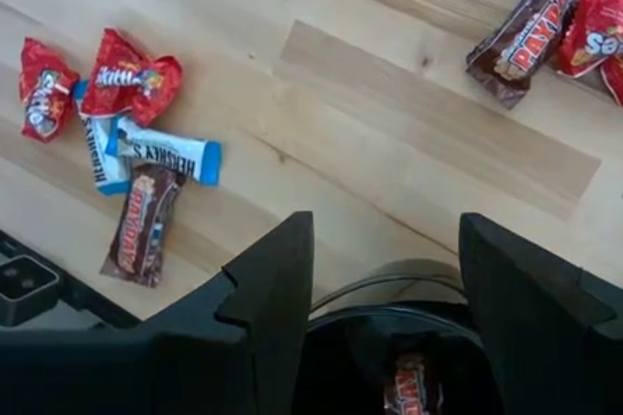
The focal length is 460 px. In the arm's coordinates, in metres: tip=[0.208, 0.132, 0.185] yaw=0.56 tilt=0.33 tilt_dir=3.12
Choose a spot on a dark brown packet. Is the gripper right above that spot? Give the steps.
Dark brown packet: at (504, 60)
Spot straight below the gripper: (455, 136)
Error right in the picture ~ 0.027 m
Error up in the picture ~ 0.047 m
Picture right, in the arm's axes = (cos(yaw), sin(yaw)) = (cos(0.56), sin(0.56)) = (0.847, 0.531)
Picture up, in the arm's axes = (-sin(yaw), cos(yaw)) = (-0.531, 0.847)
Move = error right * picture right + error up * picture up = 0.027 * (0.847, 0.531) + 0.047 * (-0.531, 0.847) = (-0.002, 0.054) m
Goal = tip + move = (0.208, 0.132) + (-0.002, 0.054) = (0.206, 0.186) m
Distance to move = sqrt((-0.002)**2 + 0.054**2) = 0.054 m
Lined up (within 0.02 m)? 0.054 >= 0.02, so no
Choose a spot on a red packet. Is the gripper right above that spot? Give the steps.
Red packet: at (48, 78)
Spot straight below the gripper: (455, 136)
Error right in the picture ~ -0.311 m
Error up in the picture ~ 0.035 m
Picture right, in the arm's axes = (cos(yaw), sin(yaw)) = (cos(0.56), sin(0.56)) = (0.847, 0.531)
Picture up, in the arm's axes = (-sin(yaw), cos(yaw)) = (-0.531, 0.847)
Move = error right * picture right + error up * picture up = -0.311 * (0.847, 0.531) + 0.035 * (-0.531, 0.847) = (-0.282, -0.135) m
Goal = tip + move = (0.208, 0.132) + (-0.282, -0.135) = (-0.074, -0.003) m
Distance to move = sqrt((-0.282)**2 + (-0.135)**2) = 0.313 m
Lined up (within 0.02 m)? 0.313 >= 0.02, so no
